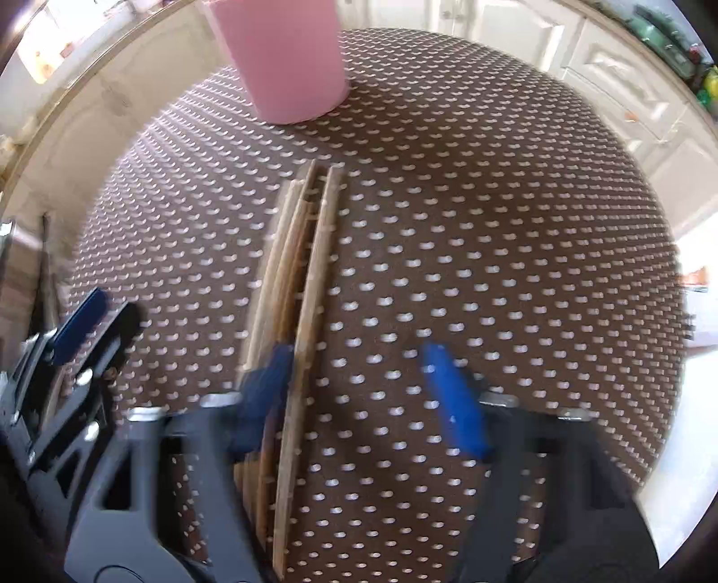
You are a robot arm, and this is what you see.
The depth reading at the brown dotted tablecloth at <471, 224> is 14.1 cm.
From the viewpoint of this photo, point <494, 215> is 14.2 cm away.
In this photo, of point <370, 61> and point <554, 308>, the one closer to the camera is point <554, 308>.
